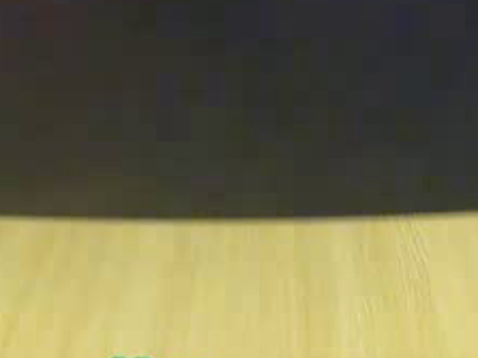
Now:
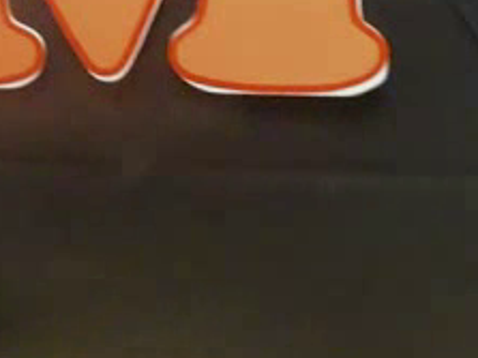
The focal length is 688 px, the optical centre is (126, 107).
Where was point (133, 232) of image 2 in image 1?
[70, 52]
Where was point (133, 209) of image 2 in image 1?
[65, 27]
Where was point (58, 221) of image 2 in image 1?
out of view
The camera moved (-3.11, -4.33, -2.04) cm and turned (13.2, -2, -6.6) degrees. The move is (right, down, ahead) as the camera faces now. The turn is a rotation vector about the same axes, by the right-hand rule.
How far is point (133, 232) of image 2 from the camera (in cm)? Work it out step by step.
Match in image 1: (70, 52)
Lens distortion: too large to triangulate
Depth ≈ 53.1 cm
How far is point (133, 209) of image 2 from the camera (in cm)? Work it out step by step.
Match in image 1: (65, 27)
Lens distortion: too large to triangulate
Depth ≈ 52.1 cm
